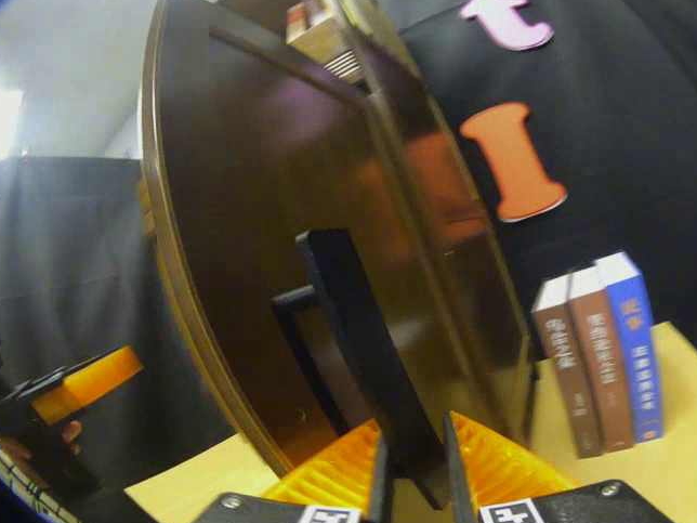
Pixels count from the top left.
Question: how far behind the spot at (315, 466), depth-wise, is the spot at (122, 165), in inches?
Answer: Depth difference is 46.9 inches.

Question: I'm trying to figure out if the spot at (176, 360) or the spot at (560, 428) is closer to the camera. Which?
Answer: The closer one is the spot at (560, 428).

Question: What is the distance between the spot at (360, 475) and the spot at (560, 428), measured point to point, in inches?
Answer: Somewhere around 19.4 inches.

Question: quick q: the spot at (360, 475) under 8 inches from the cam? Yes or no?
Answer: Yes.

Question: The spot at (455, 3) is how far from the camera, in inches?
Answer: 27.0 inches from the camera.

